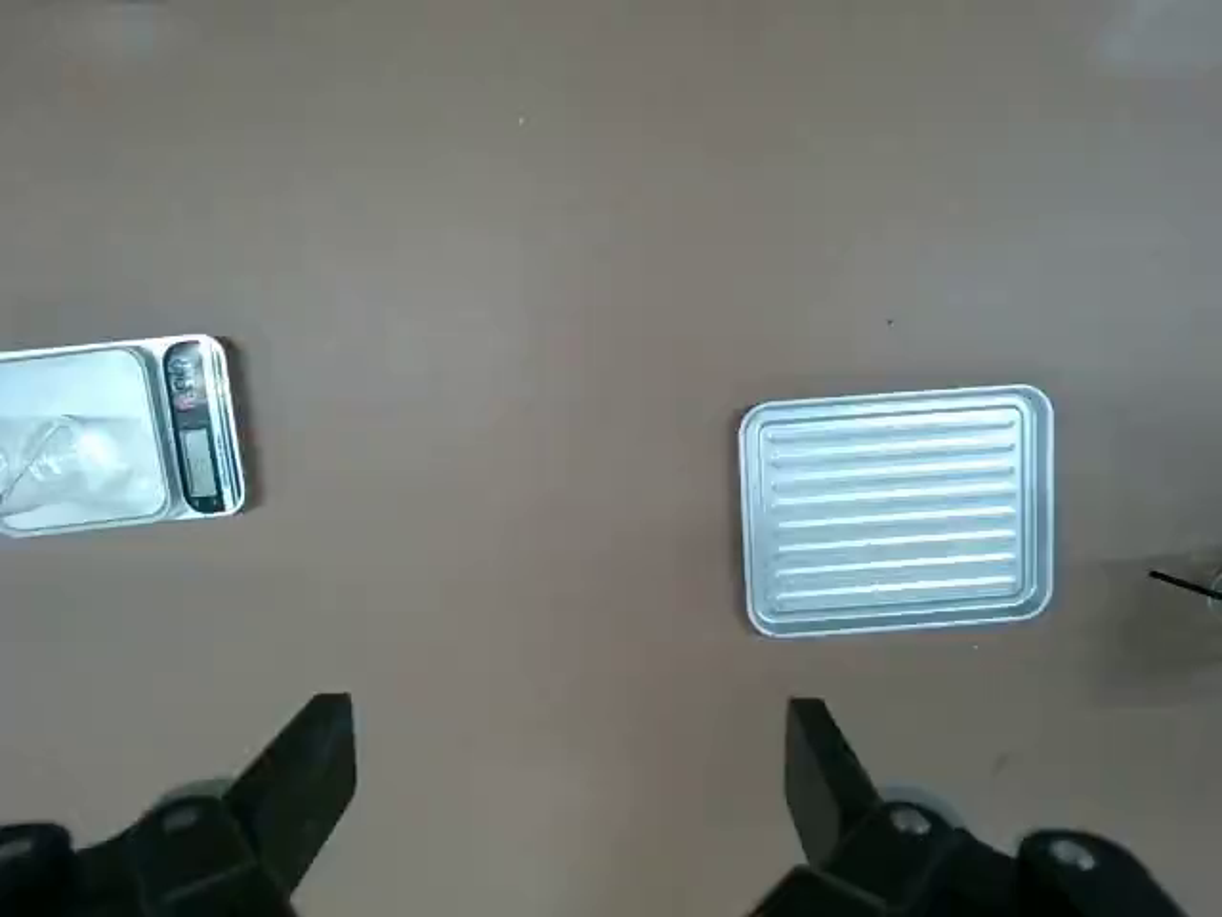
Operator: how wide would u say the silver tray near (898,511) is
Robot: 25.7 cm.
